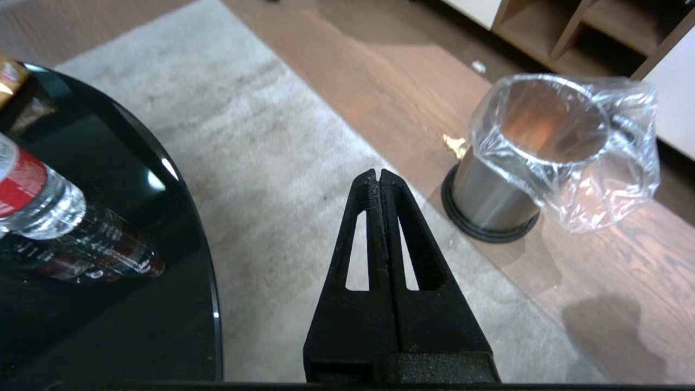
The range from the camera to the metal trash bin at (489, 201) is 29.2 inches.
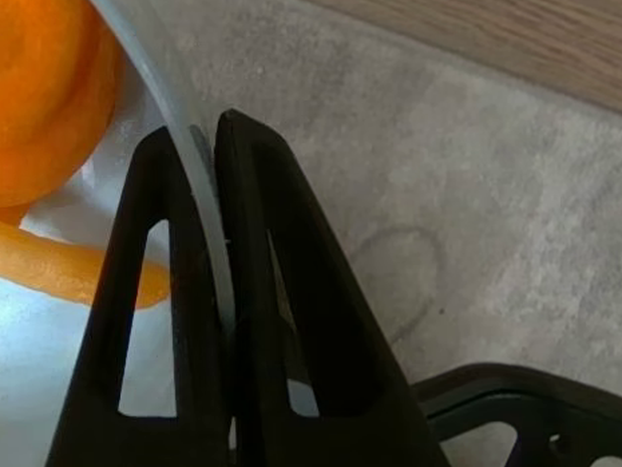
The range from the camera to the spot at (510, 266) is 32.4 inches.
